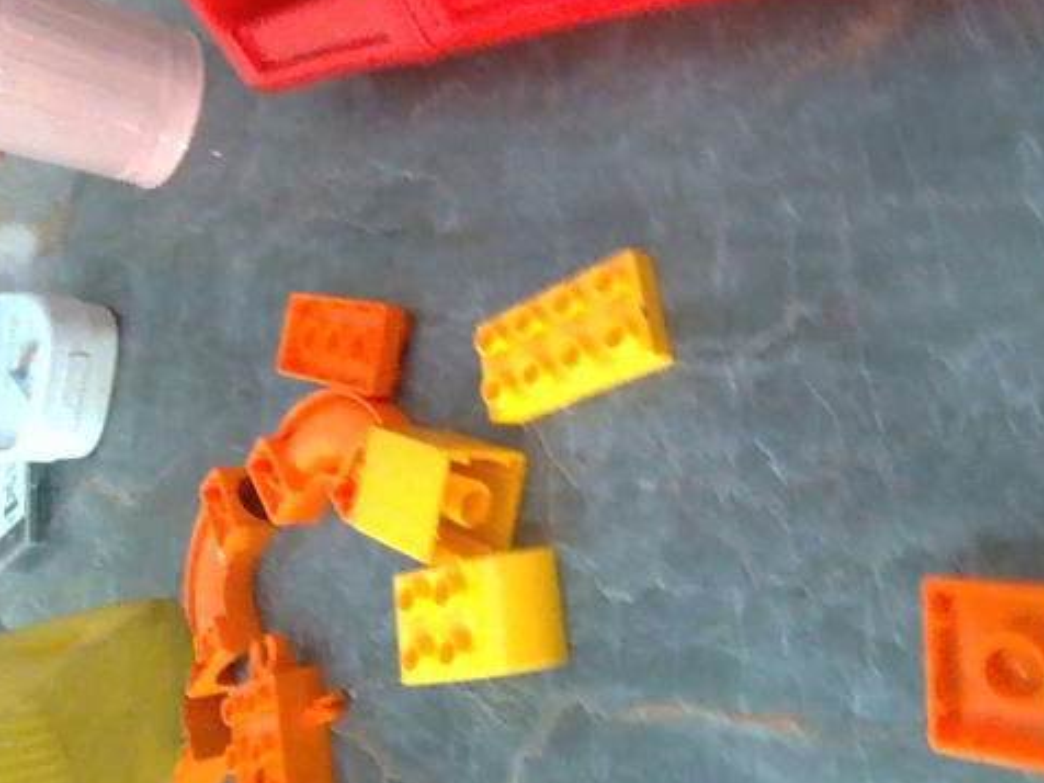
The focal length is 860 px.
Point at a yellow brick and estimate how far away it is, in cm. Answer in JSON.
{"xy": [584, 336], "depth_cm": 24.1}
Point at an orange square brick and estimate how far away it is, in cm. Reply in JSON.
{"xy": [990, 628], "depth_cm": 16.2}
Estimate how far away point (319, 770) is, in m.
0.294
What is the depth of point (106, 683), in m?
0.079
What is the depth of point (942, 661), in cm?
16.5
